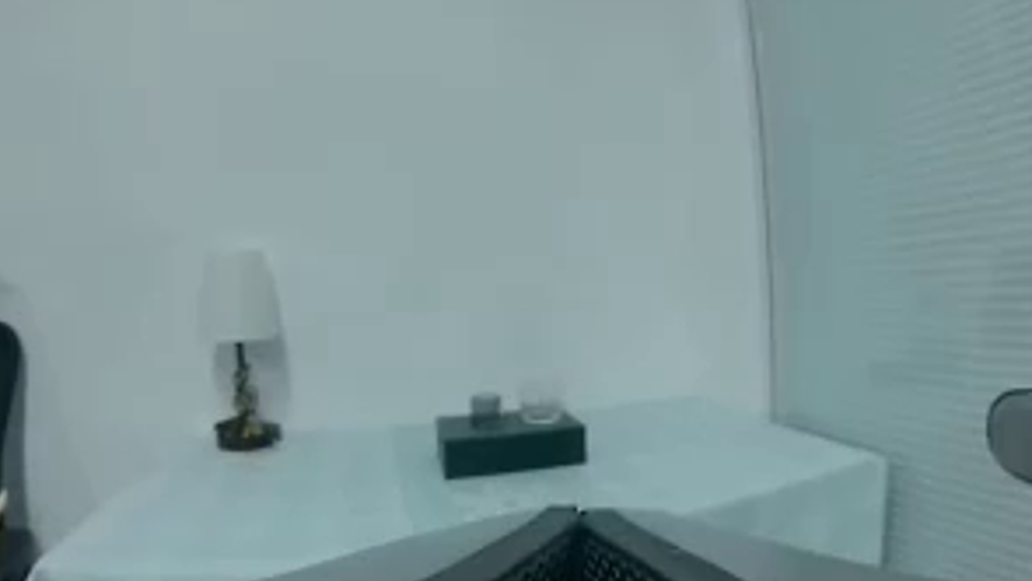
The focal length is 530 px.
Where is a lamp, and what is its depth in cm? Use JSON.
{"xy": [243, 299], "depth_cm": 89.2}
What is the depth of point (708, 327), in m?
1.289
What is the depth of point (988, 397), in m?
0.658
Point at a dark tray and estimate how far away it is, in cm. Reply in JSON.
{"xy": [509, 442], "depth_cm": 83.2}
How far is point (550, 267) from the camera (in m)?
1.245
